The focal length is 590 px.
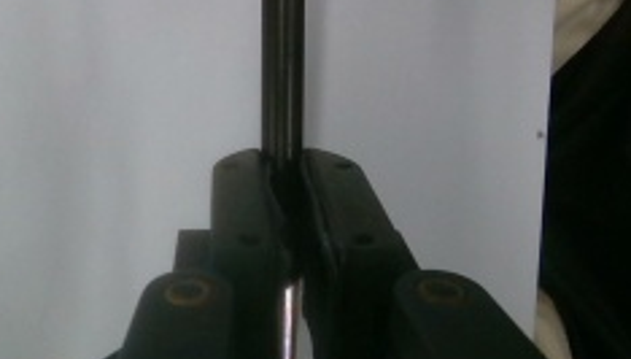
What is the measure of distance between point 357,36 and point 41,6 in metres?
0.10

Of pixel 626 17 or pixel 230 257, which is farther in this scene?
pixel 626 17

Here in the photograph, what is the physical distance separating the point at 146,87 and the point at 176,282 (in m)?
0.11

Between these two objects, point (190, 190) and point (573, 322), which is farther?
point (573, 322)

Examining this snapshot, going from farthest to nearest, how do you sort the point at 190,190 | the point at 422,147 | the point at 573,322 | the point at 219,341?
the point at 573,322 → the point at 422,147 → the point at 190,190 → the point at 219,341

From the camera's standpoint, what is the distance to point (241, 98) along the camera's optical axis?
0.584ft

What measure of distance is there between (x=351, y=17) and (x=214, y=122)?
5.7cm

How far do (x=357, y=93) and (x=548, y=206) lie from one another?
139 mm

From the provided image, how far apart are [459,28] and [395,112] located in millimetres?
38

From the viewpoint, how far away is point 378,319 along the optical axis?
7.8 centimetres

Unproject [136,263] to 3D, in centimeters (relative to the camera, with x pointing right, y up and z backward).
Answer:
(-5.1, -2.4, -16.2)

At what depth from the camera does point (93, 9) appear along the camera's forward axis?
0.560ft

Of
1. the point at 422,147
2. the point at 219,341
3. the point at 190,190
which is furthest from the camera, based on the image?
the point at 422,147

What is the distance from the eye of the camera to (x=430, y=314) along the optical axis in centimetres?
6.9

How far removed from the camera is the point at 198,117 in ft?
0.57

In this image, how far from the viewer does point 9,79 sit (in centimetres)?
16.1

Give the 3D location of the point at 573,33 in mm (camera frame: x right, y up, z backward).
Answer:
(116, 67, -285)

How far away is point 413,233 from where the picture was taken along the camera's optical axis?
184 mm

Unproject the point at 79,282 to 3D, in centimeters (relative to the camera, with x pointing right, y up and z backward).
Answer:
(-6.6, -2.9, -15.7)

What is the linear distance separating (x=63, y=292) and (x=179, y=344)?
0.11 metres

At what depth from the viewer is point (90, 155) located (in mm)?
164

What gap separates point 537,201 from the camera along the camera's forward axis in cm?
19.5

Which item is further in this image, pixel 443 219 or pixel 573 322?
pixel 573 322
